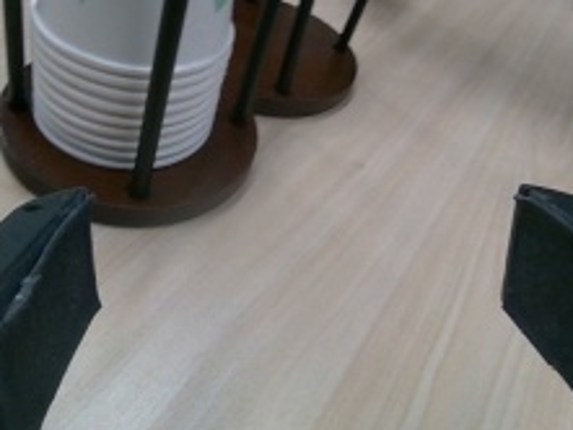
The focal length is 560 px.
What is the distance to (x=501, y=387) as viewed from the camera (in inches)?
8.07

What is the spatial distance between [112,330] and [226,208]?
7.0 cm

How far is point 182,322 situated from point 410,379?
0.260 feet

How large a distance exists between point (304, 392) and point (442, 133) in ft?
0.58

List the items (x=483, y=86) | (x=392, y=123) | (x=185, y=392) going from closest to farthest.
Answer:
(x=185, y=392) → (x=392, y=123) → (x=483, y=86)

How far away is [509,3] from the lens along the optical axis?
1.561 feet

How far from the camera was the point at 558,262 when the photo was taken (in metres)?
0.09

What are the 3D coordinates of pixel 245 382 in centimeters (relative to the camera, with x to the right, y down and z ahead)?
(-1.3, 5.2, 17.8)

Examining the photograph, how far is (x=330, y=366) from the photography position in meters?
0.19

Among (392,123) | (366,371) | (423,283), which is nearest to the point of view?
(366,371)

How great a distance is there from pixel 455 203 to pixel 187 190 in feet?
0.42

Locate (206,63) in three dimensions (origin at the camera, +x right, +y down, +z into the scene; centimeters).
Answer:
(-2.8, -5.2, 18.9)

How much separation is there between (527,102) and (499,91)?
1.8cm

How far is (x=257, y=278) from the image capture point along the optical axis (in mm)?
206

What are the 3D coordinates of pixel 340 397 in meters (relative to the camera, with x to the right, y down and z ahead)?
(0.017, 0.058, 0.184)

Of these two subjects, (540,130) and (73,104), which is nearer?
(73,104)

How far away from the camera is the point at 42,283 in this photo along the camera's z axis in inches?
3.03

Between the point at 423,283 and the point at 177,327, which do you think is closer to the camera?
the point at 177,327

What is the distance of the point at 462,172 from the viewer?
0.946 ft

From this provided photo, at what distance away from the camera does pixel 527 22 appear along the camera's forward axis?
0.46 m

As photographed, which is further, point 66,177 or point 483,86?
point 483,86

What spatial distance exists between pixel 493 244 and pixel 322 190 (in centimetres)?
8.0

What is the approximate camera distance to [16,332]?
0.07 metres
